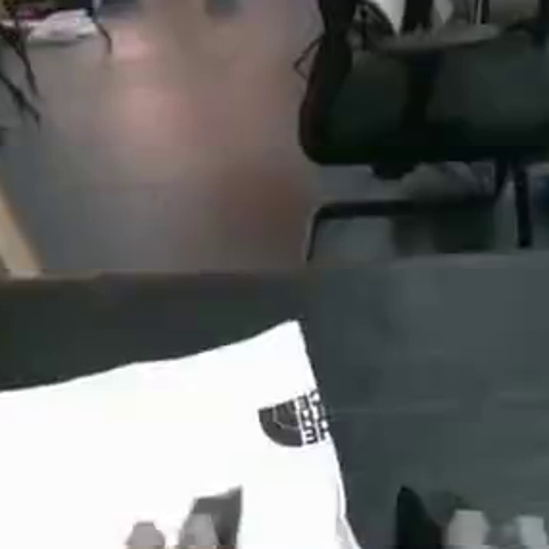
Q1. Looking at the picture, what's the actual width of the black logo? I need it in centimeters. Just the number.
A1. 2.5

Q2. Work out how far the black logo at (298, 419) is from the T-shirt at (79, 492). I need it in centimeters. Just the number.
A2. 9.1

